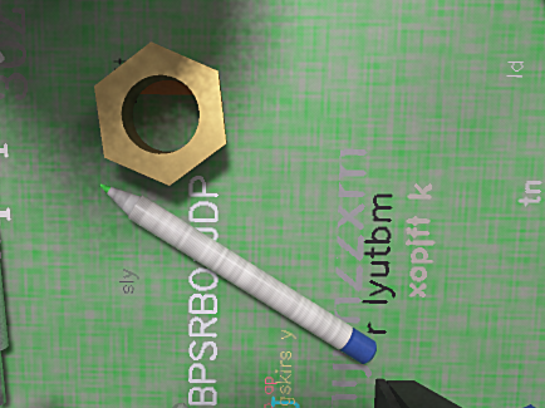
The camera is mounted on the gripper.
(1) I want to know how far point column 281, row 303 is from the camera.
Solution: Approximately 17.0 cm
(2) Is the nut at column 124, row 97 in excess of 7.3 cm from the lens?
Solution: Yes
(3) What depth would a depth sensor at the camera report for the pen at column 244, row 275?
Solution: Approximately 16.8 cm
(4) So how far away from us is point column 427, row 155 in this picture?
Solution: Approximately 17.5 cm
